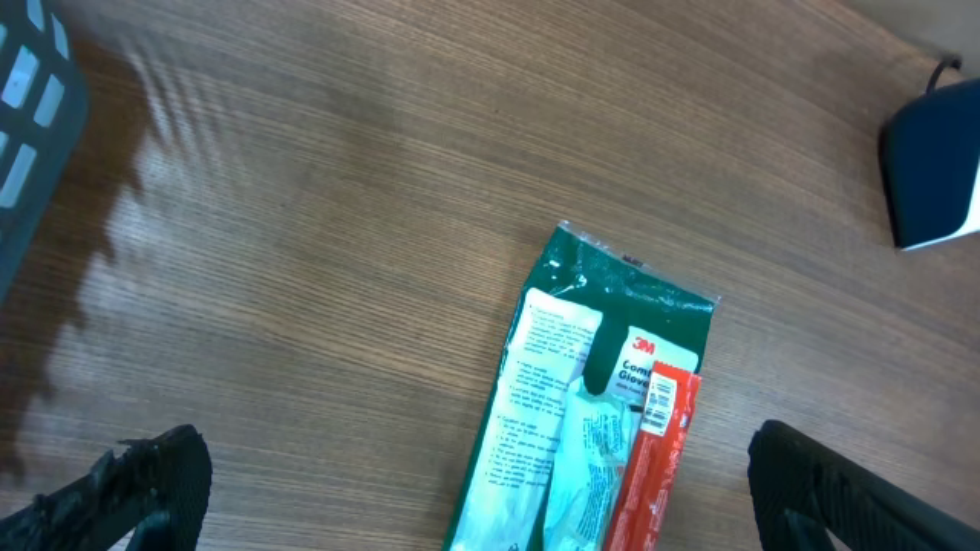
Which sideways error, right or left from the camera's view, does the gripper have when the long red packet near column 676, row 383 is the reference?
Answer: left
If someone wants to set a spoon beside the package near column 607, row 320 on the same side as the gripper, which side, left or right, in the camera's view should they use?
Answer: left
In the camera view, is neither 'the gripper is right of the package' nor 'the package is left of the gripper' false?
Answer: no
